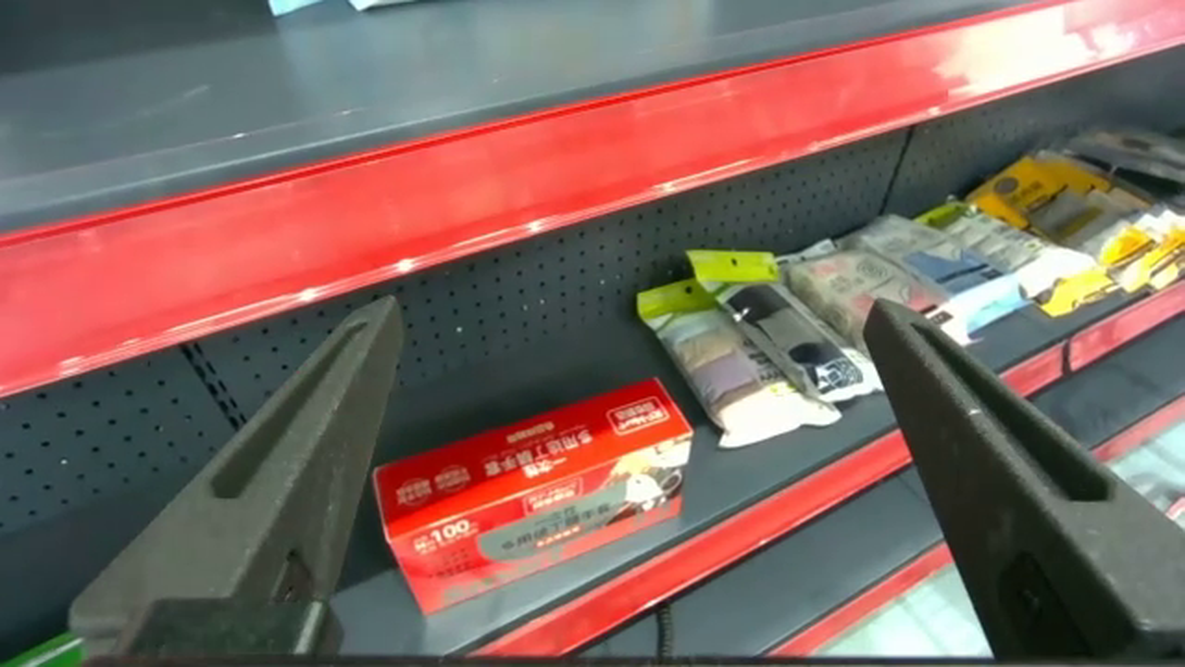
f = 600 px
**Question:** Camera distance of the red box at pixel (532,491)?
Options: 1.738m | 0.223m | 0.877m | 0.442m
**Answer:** 0.442m

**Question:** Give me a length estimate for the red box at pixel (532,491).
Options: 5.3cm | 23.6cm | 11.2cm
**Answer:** 23.6cm

